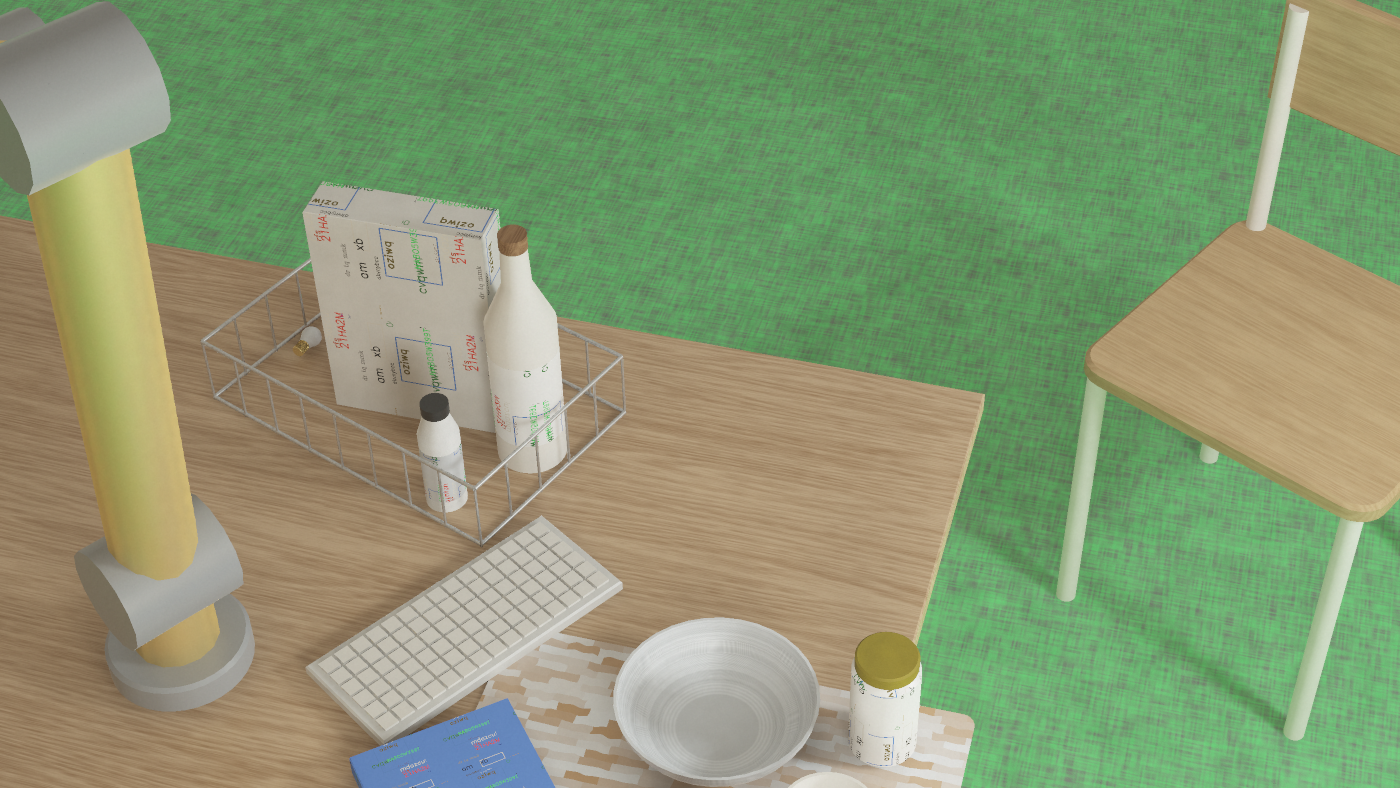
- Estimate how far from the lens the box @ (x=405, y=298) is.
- roughly 2.28 m
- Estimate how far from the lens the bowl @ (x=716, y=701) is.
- roughly 2.10 m
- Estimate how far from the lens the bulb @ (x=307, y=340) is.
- roughly 2.48 m
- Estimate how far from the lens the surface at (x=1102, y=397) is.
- roughly 2.87 m
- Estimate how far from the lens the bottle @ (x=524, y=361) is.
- roughly 2.23 m
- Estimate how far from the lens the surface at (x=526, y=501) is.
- roughly 2.30 m
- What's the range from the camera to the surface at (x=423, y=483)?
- roughly 2.33 m
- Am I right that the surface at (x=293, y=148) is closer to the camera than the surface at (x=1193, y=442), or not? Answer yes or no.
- no
